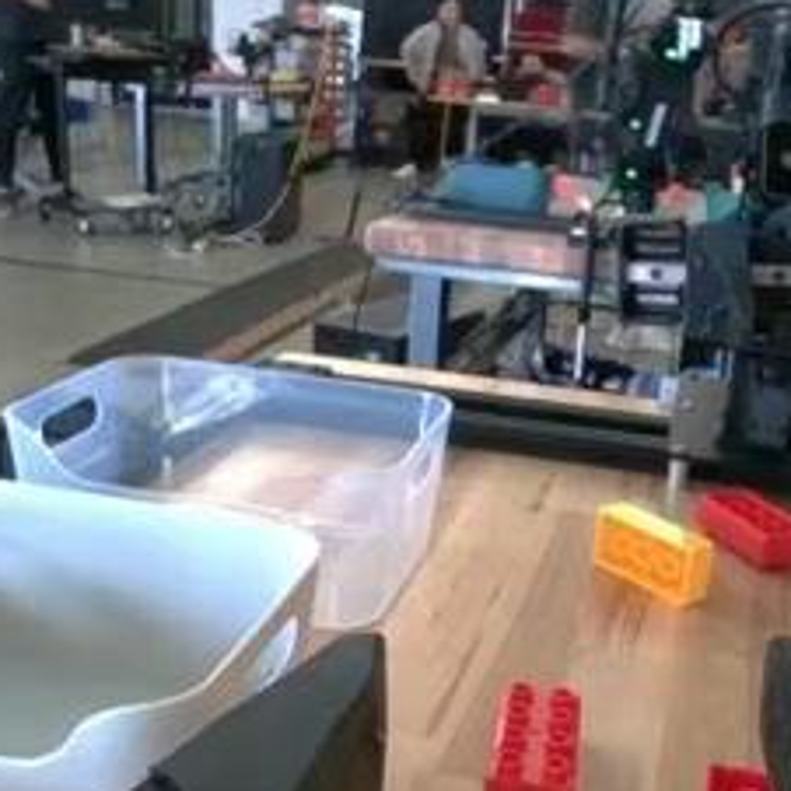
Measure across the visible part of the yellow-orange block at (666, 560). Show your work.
Physical size ~ 6.8 cm
Edge pixels: (596, 528), (708, 579)
Size in pixels = sqrt((708 - 596)**2 + (579 - 528)**2) = 123 px
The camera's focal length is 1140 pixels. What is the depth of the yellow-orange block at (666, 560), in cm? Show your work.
Depth = focal length * physical size / size in pixels = 1140 * 6.8 / 123 = 63.0 cm
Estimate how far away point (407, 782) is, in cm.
42.0
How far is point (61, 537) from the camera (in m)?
0.446
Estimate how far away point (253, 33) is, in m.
4.575
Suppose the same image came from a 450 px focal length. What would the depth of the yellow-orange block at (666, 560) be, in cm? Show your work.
Depth = focal length * physical size / size in pixels = 450 * 6.8 / 123 = 24.9 cm
